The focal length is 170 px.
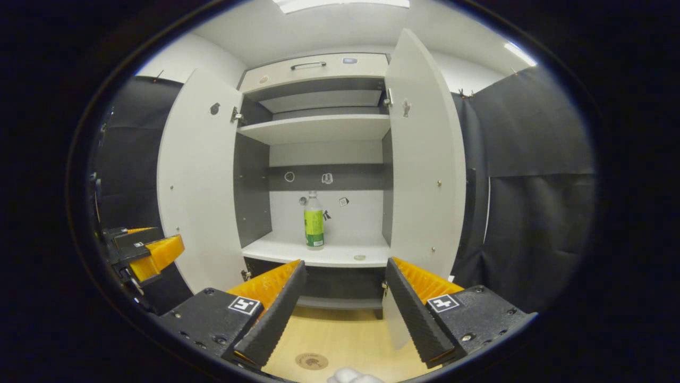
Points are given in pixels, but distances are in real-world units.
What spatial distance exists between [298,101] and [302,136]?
0.183 meters

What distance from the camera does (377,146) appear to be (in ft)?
2.293

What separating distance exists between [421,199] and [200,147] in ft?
1.627

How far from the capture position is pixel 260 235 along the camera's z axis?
64.0 cm

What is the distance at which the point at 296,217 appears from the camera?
2.492ft

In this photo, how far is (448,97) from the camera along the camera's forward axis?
5.49 inches

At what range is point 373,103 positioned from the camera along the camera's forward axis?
64.2cm

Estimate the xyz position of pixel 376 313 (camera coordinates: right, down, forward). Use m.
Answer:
(0.148, 0.545, 0.530)

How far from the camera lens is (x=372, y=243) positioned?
616mm

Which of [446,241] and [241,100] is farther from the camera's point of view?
[241,100]

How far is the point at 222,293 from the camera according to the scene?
6.7cm

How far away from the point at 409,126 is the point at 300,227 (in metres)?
0.658

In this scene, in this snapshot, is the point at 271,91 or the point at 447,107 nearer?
the point at 447,107

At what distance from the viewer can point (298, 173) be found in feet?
2.419

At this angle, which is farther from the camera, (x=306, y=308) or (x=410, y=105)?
(x=306, y=308)

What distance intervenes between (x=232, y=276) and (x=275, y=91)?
71.8 cm

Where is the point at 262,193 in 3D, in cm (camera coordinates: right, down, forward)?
(-33.4, -1.1, 67.4)
